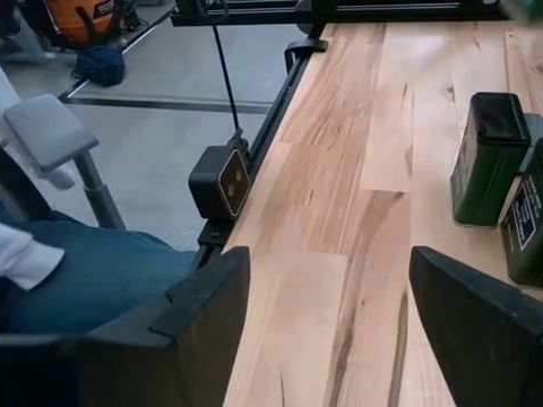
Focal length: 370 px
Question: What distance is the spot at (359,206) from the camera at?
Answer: 0.302 metres

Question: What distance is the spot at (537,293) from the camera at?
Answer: 0.222 metres

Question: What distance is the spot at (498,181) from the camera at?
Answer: 0.234 metres

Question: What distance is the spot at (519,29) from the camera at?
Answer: 0.480 metres

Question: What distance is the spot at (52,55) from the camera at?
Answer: 2.682 metres

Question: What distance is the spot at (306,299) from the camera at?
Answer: 0.249 metres

